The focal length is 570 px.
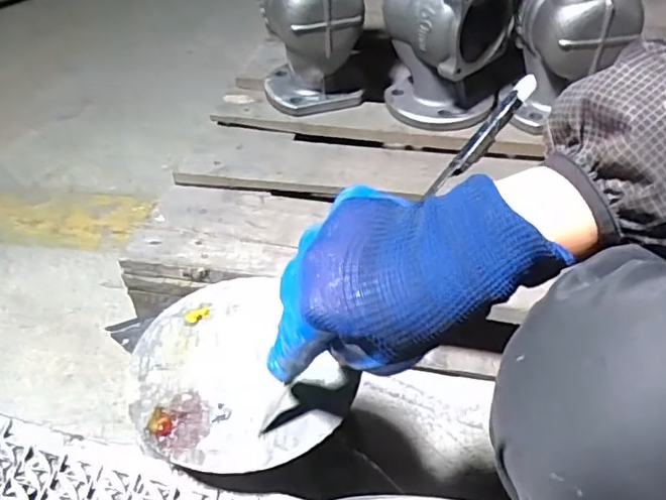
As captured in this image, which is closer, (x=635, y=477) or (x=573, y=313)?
(x=635, y=477)

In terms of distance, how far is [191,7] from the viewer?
117.0 centimetres

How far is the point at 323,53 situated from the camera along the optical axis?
0.776m

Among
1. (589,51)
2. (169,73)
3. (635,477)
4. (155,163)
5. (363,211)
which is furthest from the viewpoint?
(169,73)

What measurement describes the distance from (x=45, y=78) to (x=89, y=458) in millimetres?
931

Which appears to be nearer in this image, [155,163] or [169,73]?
[155,163]

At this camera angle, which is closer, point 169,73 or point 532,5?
point 532,5

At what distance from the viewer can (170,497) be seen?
1.255 feet

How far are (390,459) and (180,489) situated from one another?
0.264 metres

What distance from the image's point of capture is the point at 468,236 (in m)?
0.261

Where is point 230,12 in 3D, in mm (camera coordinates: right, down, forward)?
(-205, -477, 1144)

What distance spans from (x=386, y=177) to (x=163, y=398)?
0.435m

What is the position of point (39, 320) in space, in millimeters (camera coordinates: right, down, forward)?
(-387, 93, 754)

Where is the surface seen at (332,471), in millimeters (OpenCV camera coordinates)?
(0, 190, 489)

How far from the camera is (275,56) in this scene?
3.269ft

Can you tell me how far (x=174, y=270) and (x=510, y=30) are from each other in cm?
57.2

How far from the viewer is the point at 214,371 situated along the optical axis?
0.404 m

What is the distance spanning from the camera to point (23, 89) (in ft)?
3.543

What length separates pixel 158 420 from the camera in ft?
1.231

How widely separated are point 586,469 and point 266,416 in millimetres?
234

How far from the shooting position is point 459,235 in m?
0.264

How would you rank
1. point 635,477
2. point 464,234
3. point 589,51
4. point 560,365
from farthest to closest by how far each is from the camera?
1. point 589,51
2. point 464,234
3. point 560,365
4. point 635,477

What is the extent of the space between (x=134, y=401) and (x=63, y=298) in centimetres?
45.4
